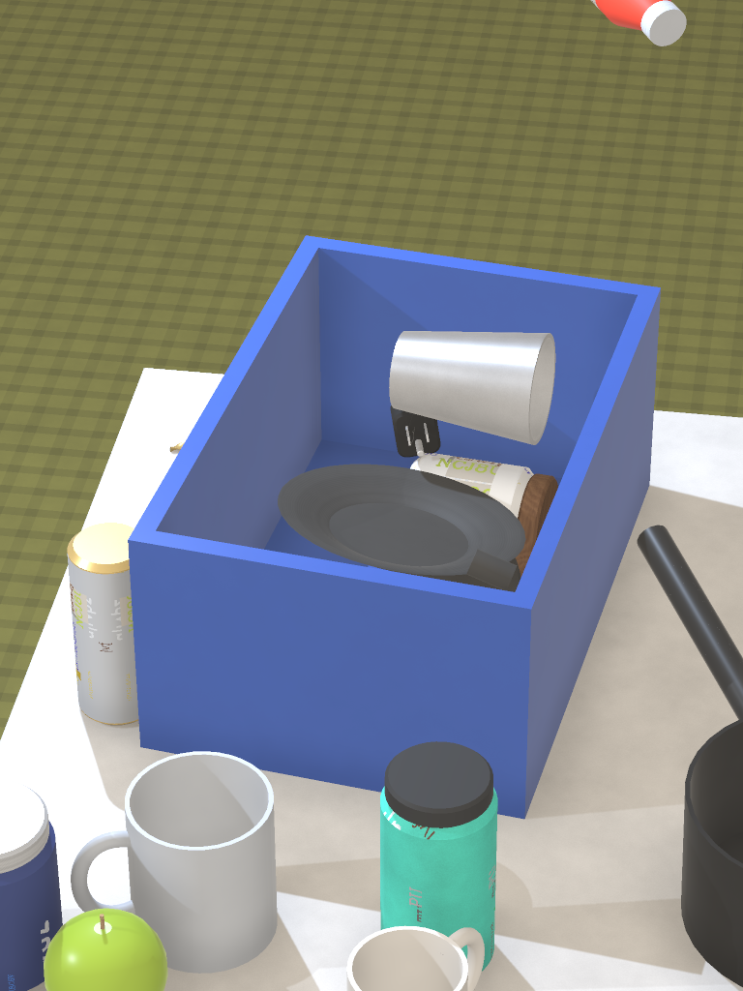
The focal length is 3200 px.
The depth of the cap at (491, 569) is 7 feet.
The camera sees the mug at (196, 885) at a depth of 6 feet.
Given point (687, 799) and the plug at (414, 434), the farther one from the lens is the plug at (414, 434).
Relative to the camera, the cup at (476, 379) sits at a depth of 7 feet.
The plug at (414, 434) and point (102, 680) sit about 1 foot from each other.
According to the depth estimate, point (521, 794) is 7 feet from the camera.
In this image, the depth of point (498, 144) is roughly 13 feet.
